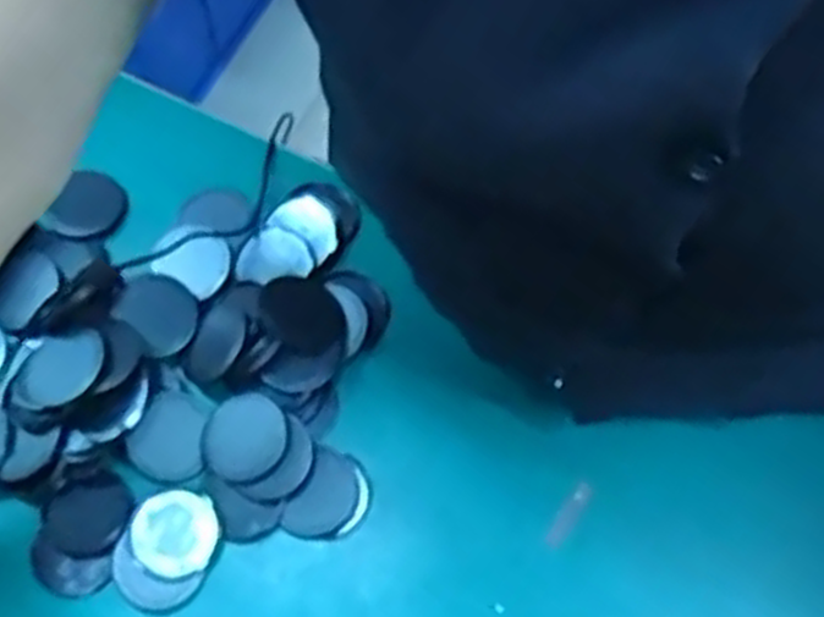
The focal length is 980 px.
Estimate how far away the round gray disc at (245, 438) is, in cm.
56.2
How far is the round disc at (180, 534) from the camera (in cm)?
54.7
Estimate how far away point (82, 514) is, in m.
0.550
